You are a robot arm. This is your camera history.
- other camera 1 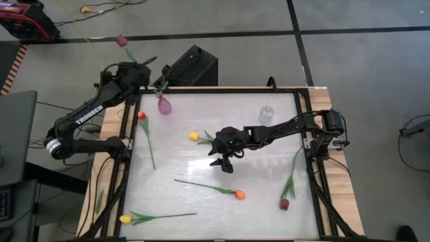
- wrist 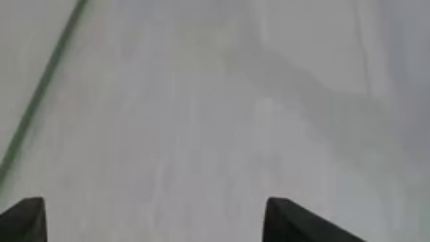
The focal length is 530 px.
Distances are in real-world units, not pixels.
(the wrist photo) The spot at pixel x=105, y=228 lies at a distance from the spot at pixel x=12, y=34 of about one hundred twenty-six millimetres.
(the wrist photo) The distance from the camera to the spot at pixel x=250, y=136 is two hundred thirty-three millimetres.
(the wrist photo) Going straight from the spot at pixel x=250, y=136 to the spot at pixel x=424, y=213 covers seventy-one millimetres.
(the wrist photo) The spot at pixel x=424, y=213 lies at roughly two hundred fourteen millimetres from the camera.
